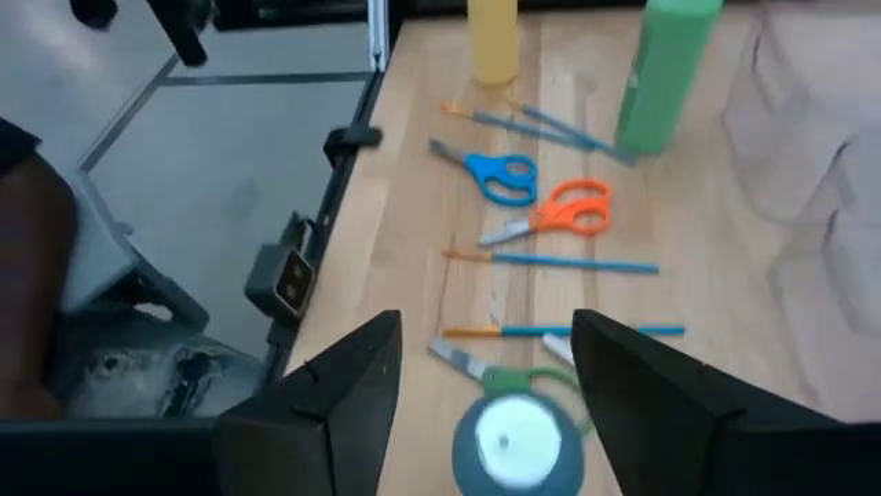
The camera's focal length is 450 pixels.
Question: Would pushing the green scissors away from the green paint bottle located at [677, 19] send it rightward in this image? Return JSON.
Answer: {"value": "no"}

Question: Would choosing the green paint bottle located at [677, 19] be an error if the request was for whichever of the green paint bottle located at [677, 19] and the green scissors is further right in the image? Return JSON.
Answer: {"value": "no"}

